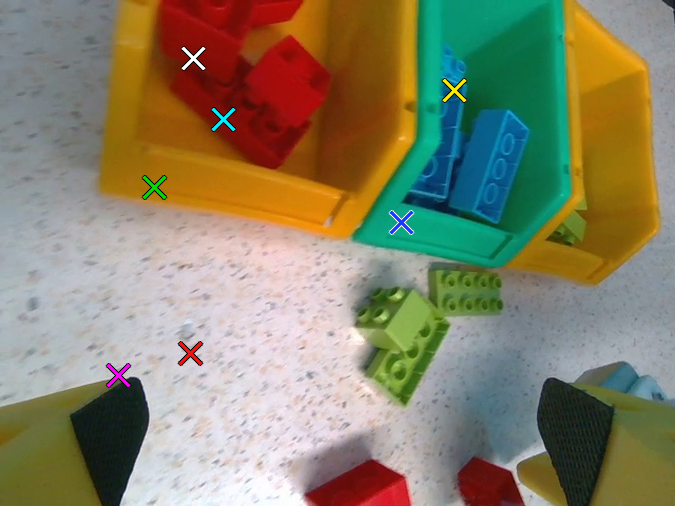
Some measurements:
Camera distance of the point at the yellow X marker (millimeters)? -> Approximately 224 mm
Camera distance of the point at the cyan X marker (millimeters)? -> Approximately 200 mm
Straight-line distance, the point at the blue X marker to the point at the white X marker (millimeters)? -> Approximately 126 mm
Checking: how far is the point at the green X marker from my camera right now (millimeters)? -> Approximately 169 mm
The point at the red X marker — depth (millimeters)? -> Approximately 200 mm
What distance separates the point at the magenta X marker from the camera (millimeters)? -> Approximately 184 mm
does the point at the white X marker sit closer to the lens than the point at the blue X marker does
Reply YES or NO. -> YES
